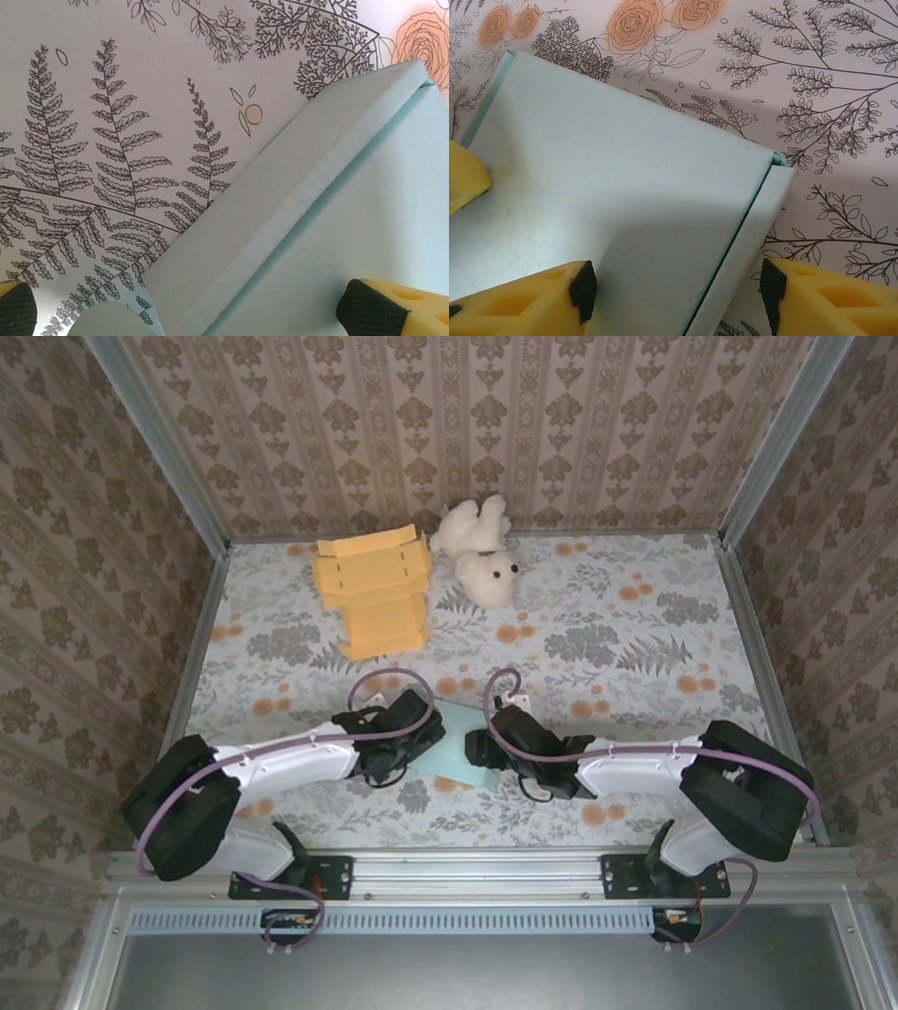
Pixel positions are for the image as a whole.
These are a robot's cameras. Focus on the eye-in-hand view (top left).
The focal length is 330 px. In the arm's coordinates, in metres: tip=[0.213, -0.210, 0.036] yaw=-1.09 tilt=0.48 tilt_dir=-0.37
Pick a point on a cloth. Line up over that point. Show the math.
Cloth: pixel (38, 101)
Where the gripper would land: (189, 296)
Error right in the image ≈ -0.038 m
Error up in the image ≈ 0.056 m
Image right, in the arm's axes = (cos(yaw), sin(yaw)) = (cos(-1.09), sin(-1.09)) = (0.462, -0.887)
Image up, in the arm's axes = (-sin(yaw), cos(yaw)) = (0.887, 0.462)
Move = error right × image right + error up × image up = -0.038 × (0.462, -0.887) + 0.056 × (0.887, 0.462) = (0.032, 0.060) m
Goal = tip + move = (0.213, -0.210) + (0.032, 0.060) = (0.245, -0.150) m
Distance to move = √(0.032² + 0.060²) = 0.068 m
Lined up before moving (within 0.02 m)? 0.068 ≥ 0.02, so no
